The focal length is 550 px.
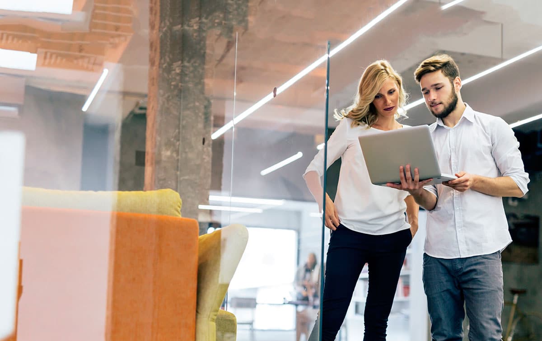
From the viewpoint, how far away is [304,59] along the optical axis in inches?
95.7

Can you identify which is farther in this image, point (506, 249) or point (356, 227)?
point (506, 249)

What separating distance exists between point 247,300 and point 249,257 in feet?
0.52

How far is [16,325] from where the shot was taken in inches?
56.4

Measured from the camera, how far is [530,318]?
19.0ft

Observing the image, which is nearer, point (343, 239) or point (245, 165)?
point (343, 239)

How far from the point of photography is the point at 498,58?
5090 millimetres

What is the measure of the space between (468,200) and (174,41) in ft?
7.32

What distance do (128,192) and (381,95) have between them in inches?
40.7

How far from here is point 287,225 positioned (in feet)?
7.03

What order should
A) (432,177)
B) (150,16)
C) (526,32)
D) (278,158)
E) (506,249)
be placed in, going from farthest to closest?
(506,249) → (526,32) → (150,16) → (278,158) → (432,177)

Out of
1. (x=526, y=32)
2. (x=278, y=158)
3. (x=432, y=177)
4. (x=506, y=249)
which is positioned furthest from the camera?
(x=506, y=249)

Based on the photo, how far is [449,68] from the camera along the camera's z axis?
2.04 m

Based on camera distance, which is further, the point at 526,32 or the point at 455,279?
the point at 526,32

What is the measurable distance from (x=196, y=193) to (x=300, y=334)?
60.8 inches

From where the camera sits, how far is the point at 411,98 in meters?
5.73

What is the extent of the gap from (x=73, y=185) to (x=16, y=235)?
63cm

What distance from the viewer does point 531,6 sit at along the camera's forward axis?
181 inches

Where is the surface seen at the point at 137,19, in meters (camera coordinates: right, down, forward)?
(-0.86, -0.97, 3.53)

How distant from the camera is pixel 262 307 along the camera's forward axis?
6.61 feet

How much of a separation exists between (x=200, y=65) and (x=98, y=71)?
0.80 meters

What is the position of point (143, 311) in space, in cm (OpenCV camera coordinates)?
(-35, 39, 152)

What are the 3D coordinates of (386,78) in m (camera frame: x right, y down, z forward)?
(0.45, -0.35, 2.11)
